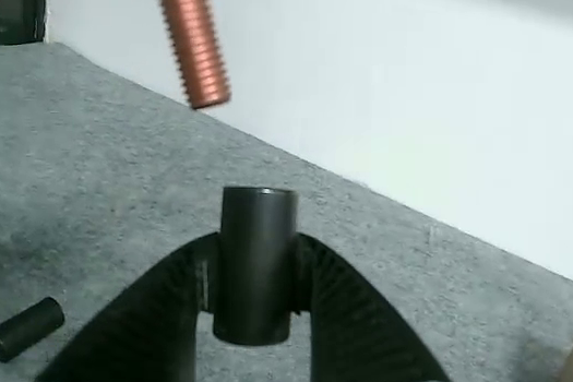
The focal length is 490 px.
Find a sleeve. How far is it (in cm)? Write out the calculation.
Location: (259, 230)
Edges: (244, 345), (262, 187)
Apparent span = sqrt((262 - 244)**2 + (345 - 187)**2) = 159 px
True span ~ 3.4 cm
Depth = focal length * true span / apparent span = 490 * 3.4 / 159 = 10.5 cm
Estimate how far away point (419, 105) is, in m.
0.450
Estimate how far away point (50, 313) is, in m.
0.258
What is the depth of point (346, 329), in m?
0.092
